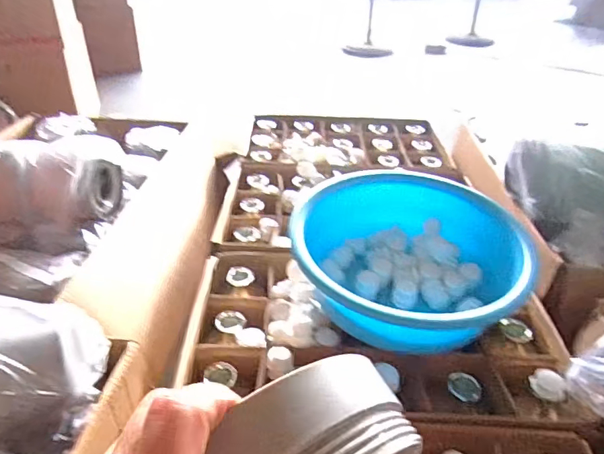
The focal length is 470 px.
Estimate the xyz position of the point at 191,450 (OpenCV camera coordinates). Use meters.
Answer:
(-0.036, 0.072, 0.152)

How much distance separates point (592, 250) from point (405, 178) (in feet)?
1.185

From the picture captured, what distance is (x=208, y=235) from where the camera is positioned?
38.16 inches

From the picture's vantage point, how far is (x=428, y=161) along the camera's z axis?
129.0cm

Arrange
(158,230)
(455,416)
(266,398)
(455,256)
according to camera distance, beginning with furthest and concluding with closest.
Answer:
(158,230) > (455,256) > (455,416) > (266,398)

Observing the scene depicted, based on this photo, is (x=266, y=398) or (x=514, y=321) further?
(x=514, y=321)

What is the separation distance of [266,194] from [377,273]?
407mm

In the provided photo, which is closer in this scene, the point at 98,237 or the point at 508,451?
the point at 508,451

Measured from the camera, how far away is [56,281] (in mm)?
756

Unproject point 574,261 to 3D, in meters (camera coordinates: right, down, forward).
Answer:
(0.493, 0.063, 0.857)

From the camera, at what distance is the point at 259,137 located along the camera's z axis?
1.389 meters

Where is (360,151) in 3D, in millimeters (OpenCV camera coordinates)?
(163, -212, 1326)

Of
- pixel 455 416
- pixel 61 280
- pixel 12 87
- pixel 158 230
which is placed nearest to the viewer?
pixel 455 416

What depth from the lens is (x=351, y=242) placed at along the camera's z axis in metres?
0.906

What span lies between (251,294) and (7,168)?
48.5 cm

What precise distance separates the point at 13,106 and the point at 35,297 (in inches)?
53.96

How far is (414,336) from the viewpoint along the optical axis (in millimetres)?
709

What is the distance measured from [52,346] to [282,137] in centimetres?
99.2

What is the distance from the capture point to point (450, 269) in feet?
2.689

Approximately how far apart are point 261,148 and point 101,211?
54.1cm

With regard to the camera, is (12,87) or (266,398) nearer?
(266,398)

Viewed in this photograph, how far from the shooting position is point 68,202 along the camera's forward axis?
841 mm

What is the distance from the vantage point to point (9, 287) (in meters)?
0.743
